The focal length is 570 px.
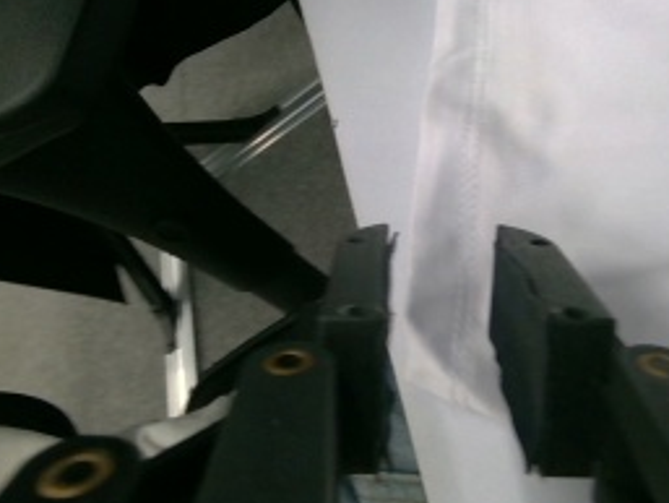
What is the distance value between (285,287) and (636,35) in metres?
0.353

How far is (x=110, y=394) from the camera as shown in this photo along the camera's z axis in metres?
1.319

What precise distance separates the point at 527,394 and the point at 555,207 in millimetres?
64

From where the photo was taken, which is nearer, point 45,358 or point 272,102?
point 272,102

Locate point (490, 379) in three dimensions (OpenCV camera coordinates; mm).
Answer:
(32, 26, 115)

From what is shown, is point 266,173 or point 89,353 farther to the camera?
point 89,353

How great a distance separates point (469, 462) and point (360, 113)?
0.105 m

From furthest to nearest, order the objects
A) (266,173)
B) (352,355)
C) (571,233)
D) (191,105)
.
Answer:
(191,105) > (266,173) > (571,233) > (352,355)

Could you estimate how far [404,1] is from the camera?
0.570ft

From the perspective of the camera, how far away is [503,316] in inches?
3.40

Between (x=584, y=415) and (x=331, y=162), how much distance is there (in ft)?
3.286

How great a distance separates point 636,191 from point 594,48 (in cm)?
3.9

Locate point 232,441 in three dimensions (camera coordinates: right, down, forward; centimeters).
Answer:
(-1.0, 1.9, 5.8)

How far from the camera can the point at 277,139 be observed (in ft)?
3.850

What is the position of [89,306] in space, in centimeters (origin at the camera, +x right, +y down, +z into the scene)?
(-61.1, 13.6, 148.8)

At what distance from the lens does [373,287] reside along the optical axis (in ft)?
0.274

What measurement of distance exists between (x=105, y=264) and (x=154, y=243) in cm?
92.9

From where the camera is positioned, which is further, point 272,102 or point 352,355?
point 272,102

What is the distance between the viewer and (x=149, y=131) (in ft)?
1.004

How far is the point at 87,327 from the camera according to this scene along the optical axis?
1468 mm

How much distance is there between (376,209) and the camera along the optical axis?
161 millimetres

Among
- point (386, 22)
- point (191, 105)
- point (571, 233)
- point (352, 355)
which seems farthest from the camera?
point (191, 105)

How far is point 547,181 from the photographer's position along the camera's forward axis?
0.128 meters
